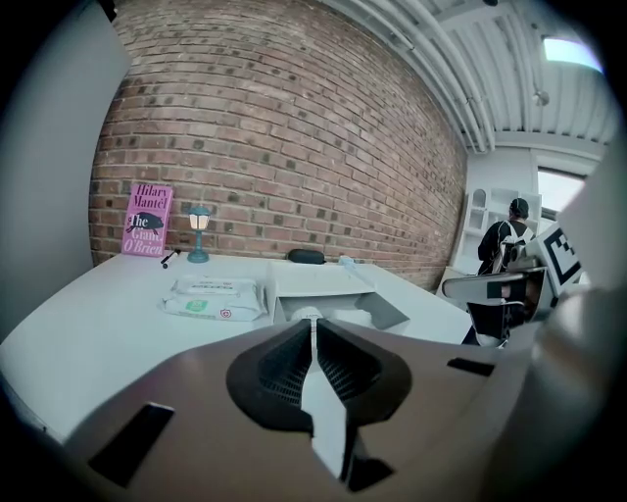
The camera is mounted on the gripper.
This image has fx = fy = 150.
How far back is the spot at (x=280, y=142) relative to the spot at (x=175, y=251), as seen by the camera? Measure in mm. Leave out the unit. -> 82
Which object, the spot at (x=325, y=336) or the spot at (x=437, y=232), has more distance to the camera? -> spot at (x=437, y=232)
Can you tell if the spot at (x=230, y=124) is closer to the camera than the spot at (x=334, y=166)? -> Yep.
Give the depth of the spot at (x=447, y=249) relative to the camera. Measure in mm. Leave out the unit. -> 1598
How far does the spot at (x=447, y=249) sit from the spot at (x=334, y=166)? Measure in mm. Leave out the unit. -> 2021
How far are the spot at (x=325, y=336) and the spot at (x=280, y=142) from each other? Measure in mm. Leave out the unit. -> 650
